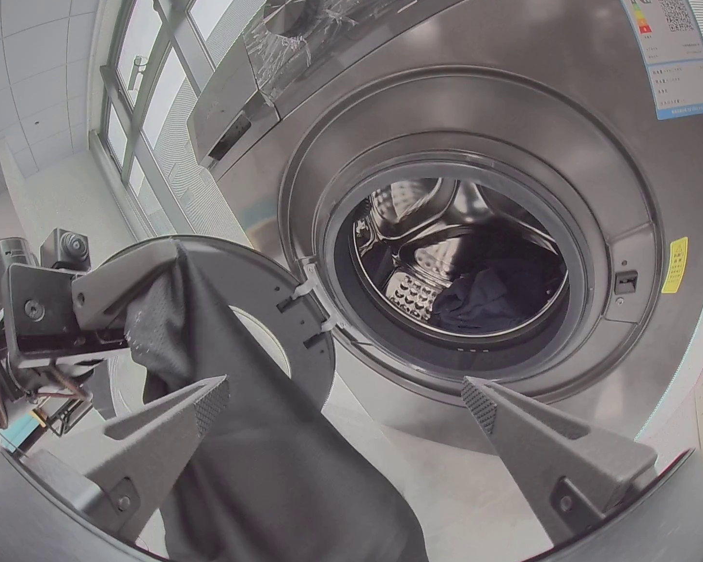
[INFO] range to pixel 172,68 (millimeters): 1103
[INFO] closer to viewer pixel 466,109 vs pixel 153,96: pixel 466,109
[INFO] camera-nearest of pixel 417,173 and pixel 500,136: pixel 500,136
[INFO] camera distance pixel 570,199 minus pixel 166,287 (millimeters): 49
[INFO] pixel 466,109 ↔ pixel 500,136 distance (millimeters): 33
[INFO] Euclidean distance pixel 417,173 to pixel 570,199 (millimeters): 129
